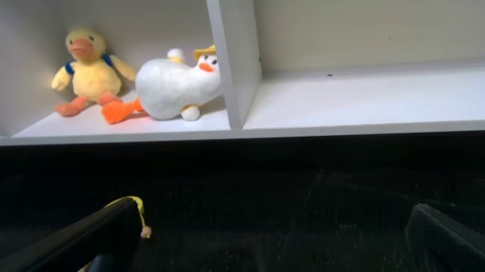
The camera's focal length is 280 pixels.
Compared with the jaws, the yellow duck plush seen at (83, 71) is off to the left.
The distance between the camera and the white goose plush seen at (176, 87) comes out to 13.3 inches.
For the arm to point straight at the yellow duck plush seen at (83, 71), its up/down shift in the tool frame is 2.3 inches down.
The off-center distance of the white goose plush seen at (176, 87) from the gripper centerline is 4.8 inches to the left.
